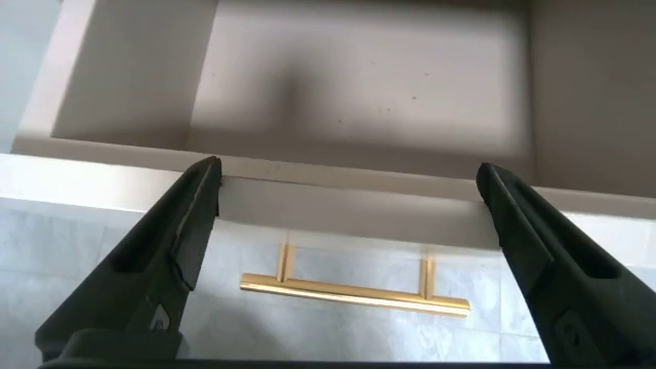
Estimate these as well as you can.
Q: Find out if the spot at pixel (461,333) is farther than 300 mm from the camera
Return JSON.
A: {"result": true}
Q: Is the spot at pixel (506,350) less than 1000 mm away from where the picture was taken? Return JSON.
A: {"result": true}
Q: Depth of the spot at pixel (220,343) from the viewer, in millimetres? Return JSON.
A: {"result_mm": 608}
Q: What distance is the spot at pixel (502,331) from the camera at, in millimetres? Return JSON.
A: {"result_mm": 594}
